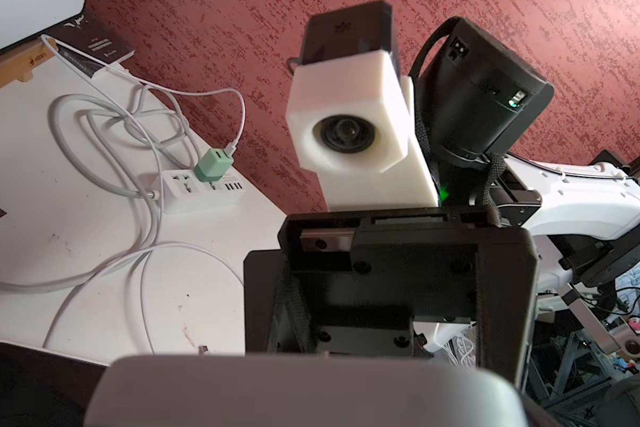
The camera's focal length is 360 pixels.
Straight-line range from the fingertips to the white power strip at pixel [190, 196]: 446 mm.
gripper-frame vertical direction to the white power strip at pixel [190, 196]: Down.
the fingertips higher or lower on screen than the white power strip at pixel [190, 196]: Lower.
